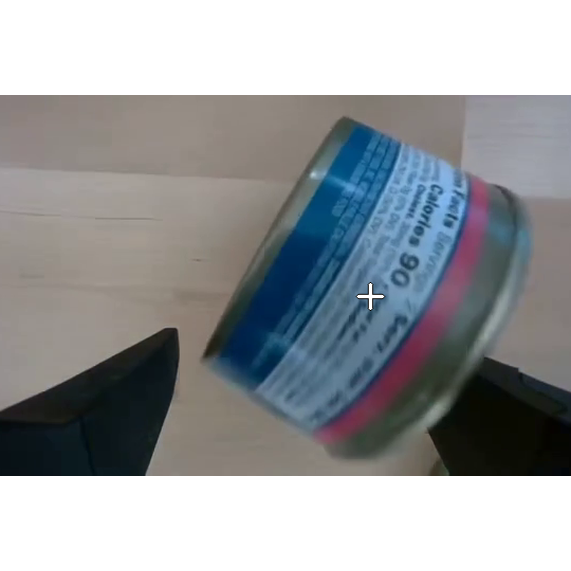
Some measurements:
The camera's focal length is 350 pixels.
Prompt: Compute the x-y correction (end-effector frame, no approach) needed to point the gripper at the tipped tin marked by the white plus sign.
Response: I'd say 0.4 inches right and 1.3 inches up.

